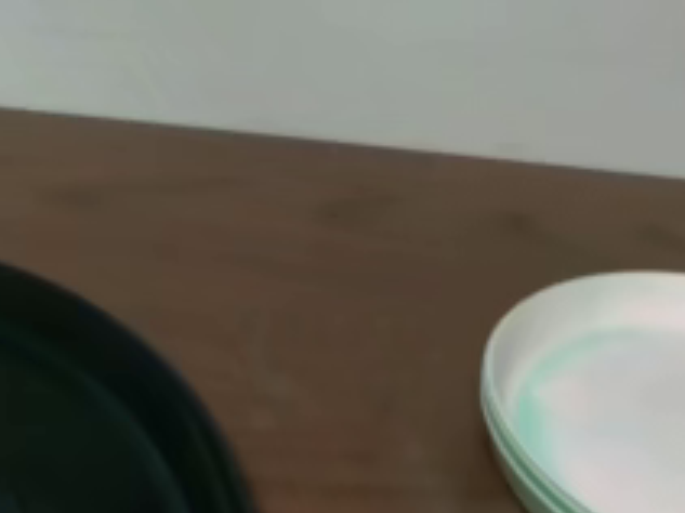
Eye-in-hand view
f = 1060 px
Less than 20 cm between the lens and the spot at pixel (556,449)?
a) Yes
b) No
b

quick check: the spot at pixel (306,472) or the spot at pixel (76,118) closer to cam?
a) the spot at pixel (76,118)
b) the spot at pixel (306,472)
b

Now find how far the spot at pixel (306,472) is from the spot at pixel (76,118).
a) 66 cm
b) 32 cm
c) 16 cm
d) 134 cm
b

Depth-wise, the spot at pixel (621,147) or the spot at pixel (4,491): which comes first?
a) the spot at pixel (621,147)
b) the spot at pixel (4,491)
b

